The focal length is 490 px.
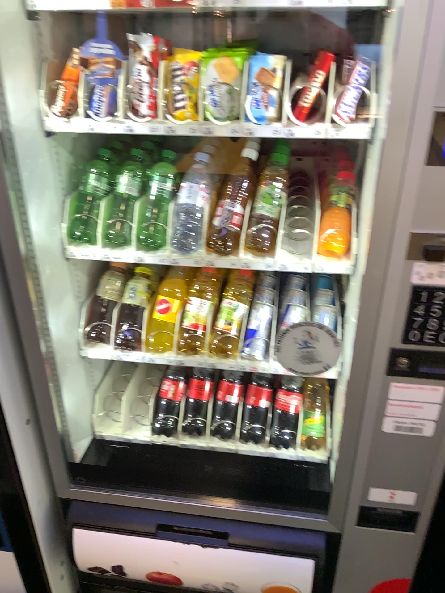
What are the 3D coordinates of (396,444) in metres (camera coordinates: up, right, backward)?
(-0.32, 0.36, -1.01)

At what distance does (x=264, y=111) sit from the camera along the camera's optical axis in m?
0.93

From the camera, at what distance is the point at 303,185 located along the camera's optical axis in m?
1.50

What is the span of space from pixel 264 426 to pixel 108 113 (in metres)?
0.90

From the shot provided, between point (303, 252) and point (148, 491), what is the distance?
0.68 metres

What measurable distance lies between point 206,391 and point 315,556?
46 centimetres

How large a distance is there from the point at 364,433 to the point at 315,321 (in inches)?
9.9

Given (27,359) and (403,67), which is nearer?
(403,67)

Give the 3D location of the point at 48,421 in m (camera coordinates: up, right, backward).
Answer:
(-0.30, -0.40, -1.13)

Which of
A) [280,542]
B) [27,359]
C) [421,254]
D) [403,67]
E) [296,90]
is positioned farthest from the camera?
[280,542]

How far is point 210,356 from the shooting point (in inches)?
48.0

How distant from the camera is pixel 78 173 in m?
1.16

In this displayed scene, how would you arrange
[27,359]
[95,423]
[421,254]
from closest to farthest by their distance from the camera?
[421,254] → [27,359] → [95,423]

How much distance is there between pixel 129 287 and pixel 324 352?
0.54 metres

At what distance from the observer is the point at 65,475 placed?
1222 millimetres

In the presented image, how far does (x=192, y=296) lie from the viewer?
124cm

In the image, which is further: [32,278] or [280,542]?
[280,542]

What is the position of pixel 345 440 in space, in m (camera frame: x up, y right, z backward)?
(-0.30, 0.25, -1.00)

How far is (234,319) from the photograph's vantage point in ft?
3.95

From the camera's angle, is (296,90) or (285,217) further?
(285,217)

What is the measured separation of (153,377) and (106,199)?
1.88ft

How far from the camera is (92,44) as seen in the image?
98 cm

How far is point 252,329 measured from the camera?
1202 millimetres
